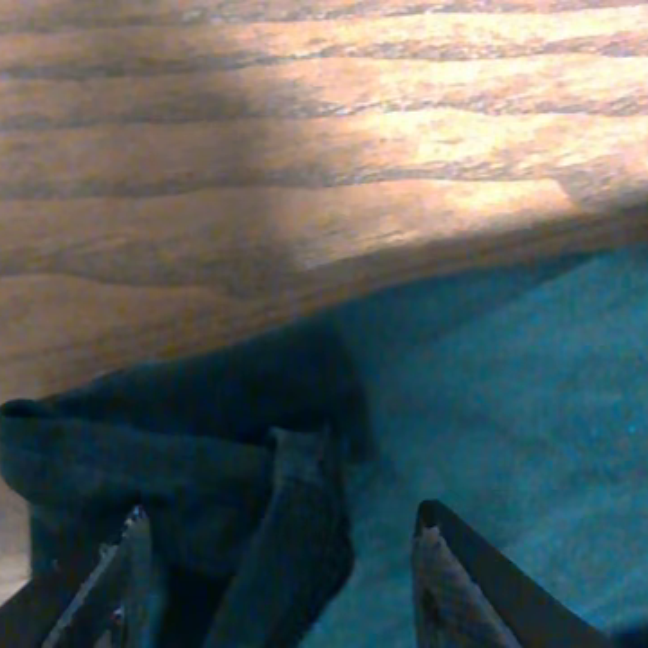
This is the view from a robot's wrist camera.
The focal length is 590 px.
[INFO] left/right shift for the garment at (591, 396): 2.7 inches right
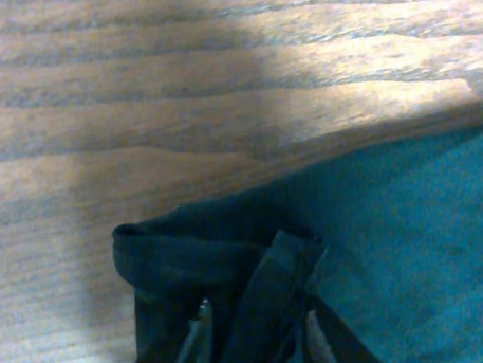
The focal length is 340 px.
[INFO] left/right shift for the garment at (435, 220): 2.5 inches right
